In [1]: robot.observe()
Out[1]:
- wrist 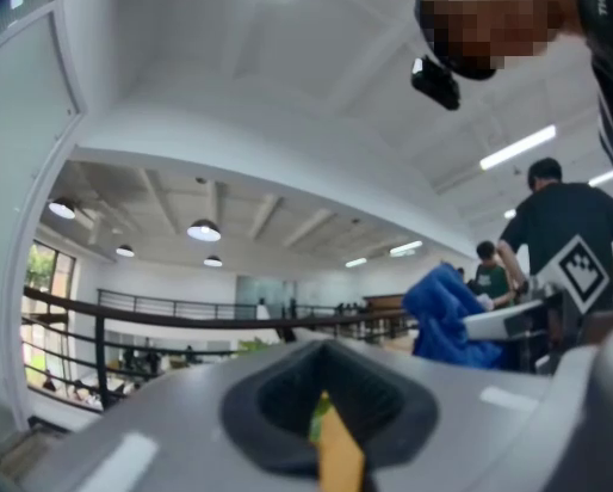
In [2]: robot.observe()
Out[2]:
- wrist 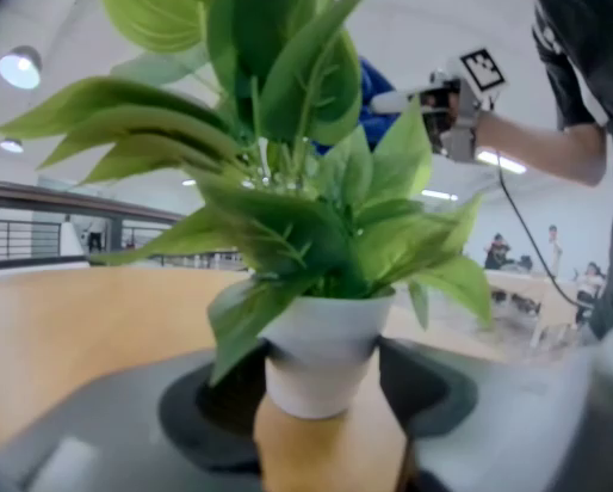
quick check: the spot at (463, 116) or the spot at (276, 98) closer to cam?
the spot at (276, 98)
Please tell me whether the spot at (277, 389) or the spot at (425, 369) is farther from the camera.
the spot at (277, 389)
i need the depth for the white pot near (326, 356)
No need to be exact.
roughly 9 cm
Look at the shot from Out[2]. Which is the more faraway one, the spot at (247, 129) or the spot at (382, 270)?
the spot at (382, 270)
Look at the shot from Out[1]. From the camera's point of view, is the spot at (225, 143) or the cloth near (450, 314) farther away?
the spot at (225, 143)
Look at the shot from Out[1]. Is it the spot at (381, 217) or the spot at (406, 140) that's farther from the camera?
the spot at (406, 140)
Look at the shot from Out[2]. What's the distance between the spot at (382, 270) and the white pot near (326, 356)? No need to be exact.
roughly 6 cm
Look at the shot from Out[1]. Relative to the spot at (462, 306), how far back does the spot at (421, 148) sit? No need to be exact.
roughly 228 cm
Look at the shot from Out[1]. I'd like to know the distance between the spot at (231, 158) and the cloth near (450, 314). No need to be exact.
roughly 172 cm
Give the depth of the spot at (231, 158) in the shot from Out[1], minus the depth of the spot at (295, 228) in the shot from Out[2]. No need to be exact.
135 cm
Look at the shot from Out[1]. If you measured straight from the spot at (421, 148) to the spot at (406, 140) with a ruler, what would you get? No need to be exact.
roughly 33 cm
